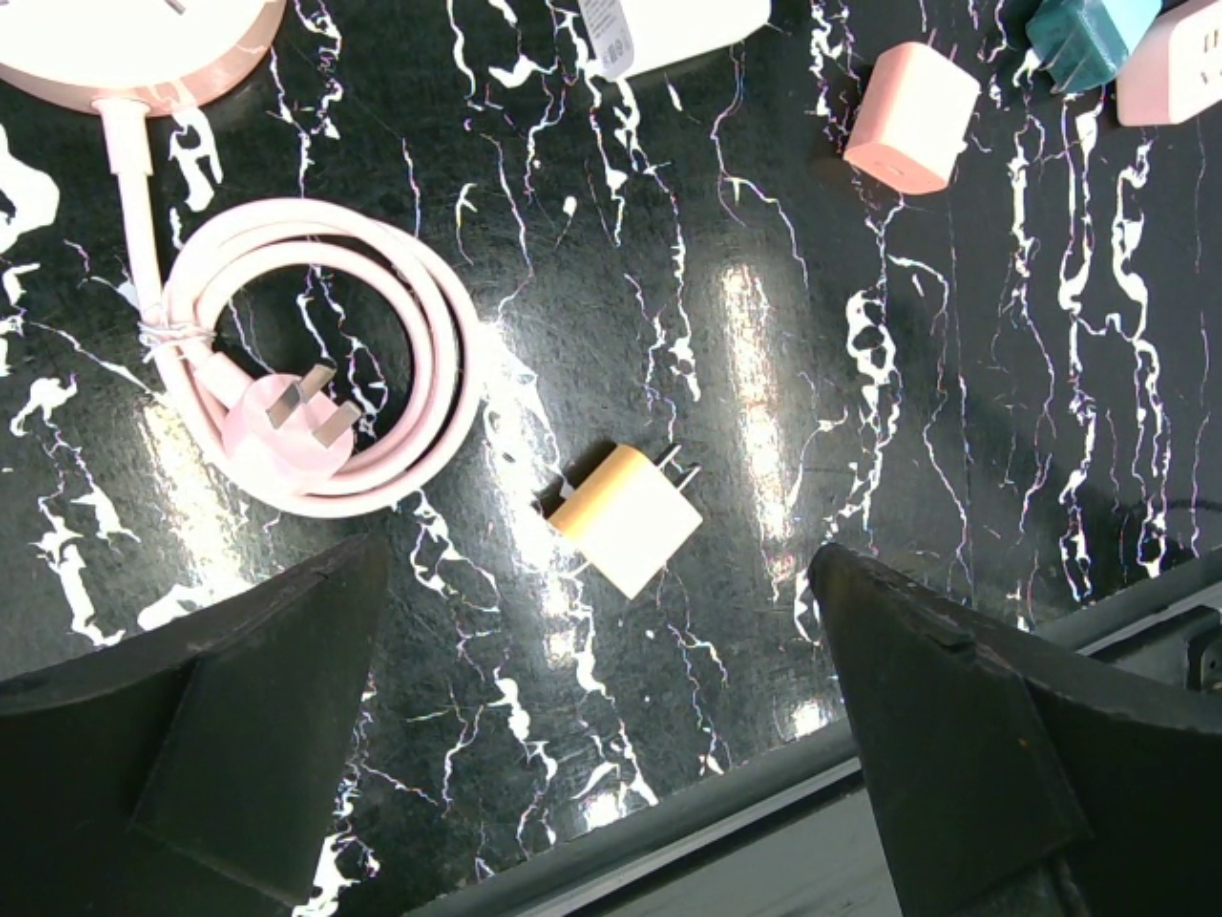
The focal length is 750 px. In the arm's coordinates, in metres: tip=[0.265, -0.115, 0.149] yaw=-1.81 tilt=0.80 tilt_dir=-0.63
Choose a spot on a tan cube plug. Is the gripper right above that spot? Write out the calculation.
Tan cube plug: at (625, 516)
Going straight down, the gripper lands at: (469, 465)
Offset right in the picture ≈ 0.052 m
Offset up in the picture ≈ -0.017 m
Picture right, in the arm's axes = (cos(yaw), sin(yaw)) = (cos(-1.81), sin(-1.81)) = (-0.237, -0.972)
Picture up, in the arm's axes = (-sin(yaw), cos(yaw)) = (0.972, -0.237)
Move = offset right × picture right + offset up × picture up = 0.052 × (-0.237, -0.972) + (-0.017) × (0.972, -0.237) = (-0.029, -0.047) m
Goal = tip + move = (0.265, -0.115) + (-0.029, -0.047) = (0.236, -0.162) m
Length of the move = √((-0.029)² + (-0.047)²) = 0.055 m
Lined up (within 0.02 m)? 0.055 ≥ 0.02, so no
